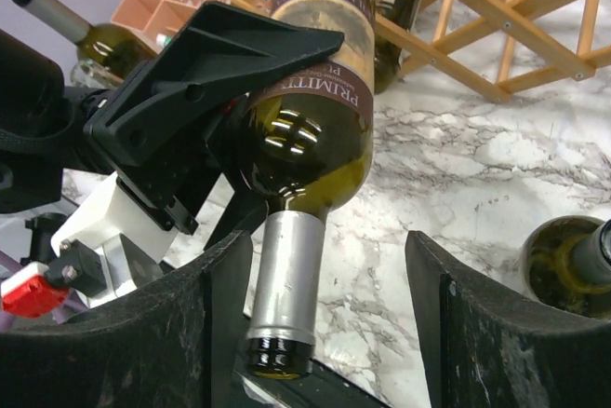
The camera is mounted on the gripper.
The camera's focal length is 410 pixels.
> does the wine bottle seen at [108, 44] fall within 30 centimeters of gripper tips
No.
